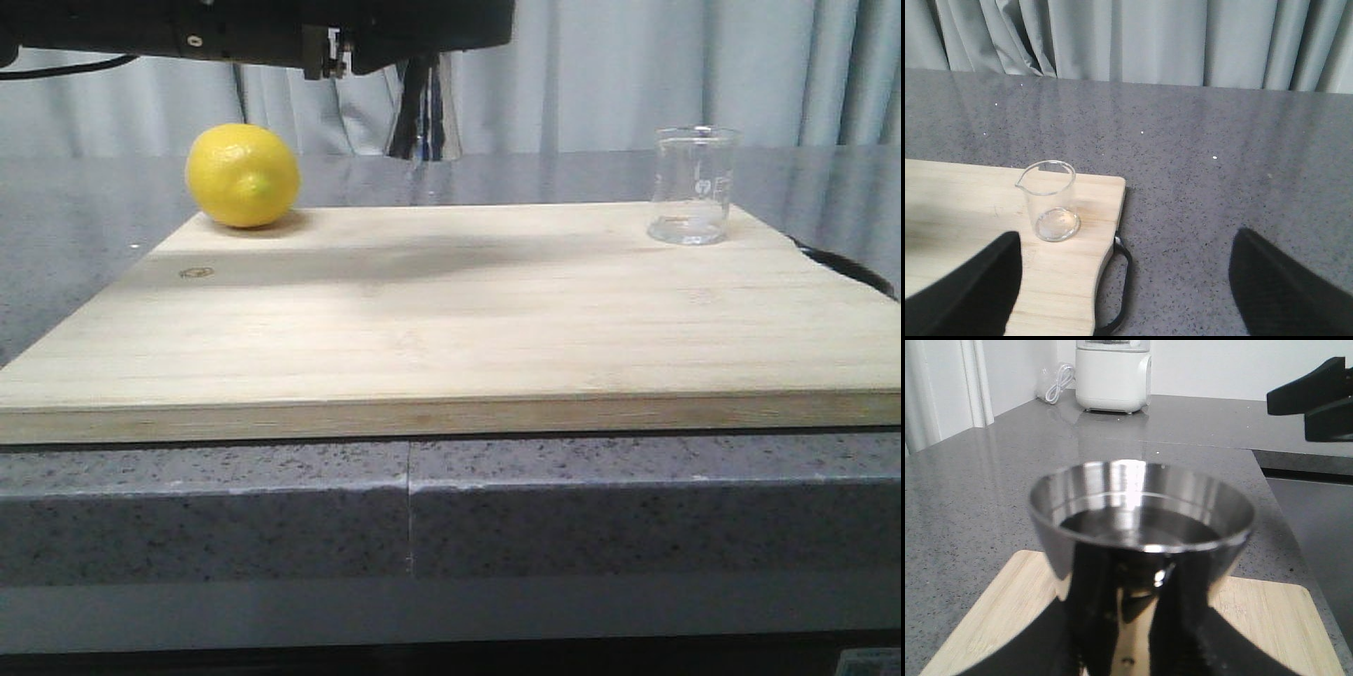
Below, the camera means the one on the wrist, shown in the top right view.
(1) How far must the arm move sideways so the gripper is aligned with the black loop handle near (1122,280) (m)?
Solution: 0.007 m to the left
